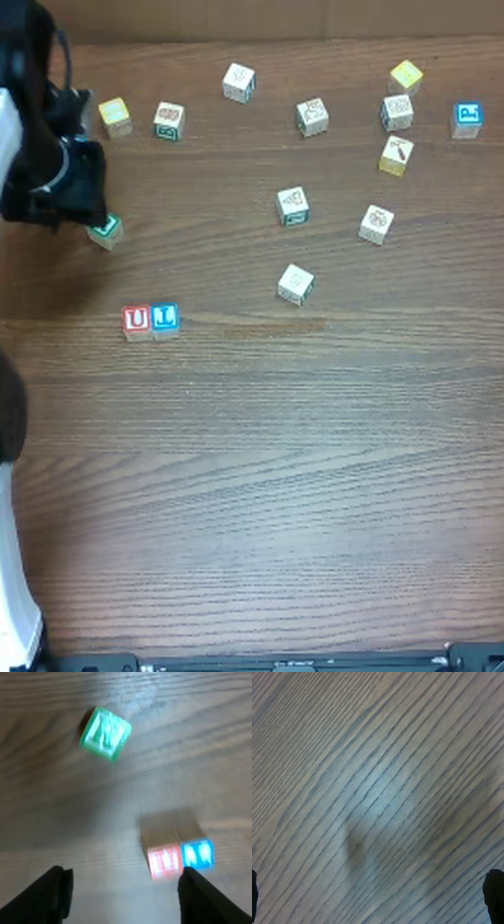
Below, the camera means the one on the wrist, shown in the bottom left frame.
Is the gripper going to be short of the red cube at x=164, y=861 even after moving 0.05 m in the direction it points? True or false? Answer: True
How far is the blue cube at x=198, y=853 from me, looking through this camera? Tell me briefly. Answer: The blue cube at x=198, y=853 sits about 0.205 m away.
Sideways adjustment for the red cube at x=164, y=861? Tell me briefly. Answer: Just about 0.043 m right.
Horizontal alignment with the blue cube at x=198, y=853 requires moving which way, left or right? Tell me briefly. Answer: Easy: right.
